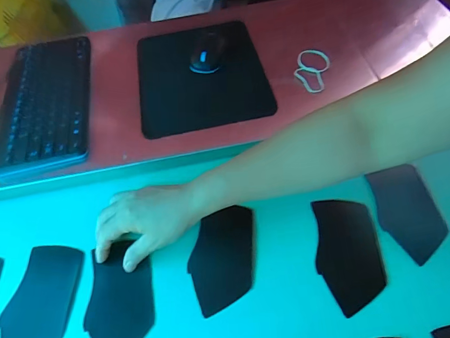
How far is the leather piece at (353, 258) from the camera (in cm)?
41.9
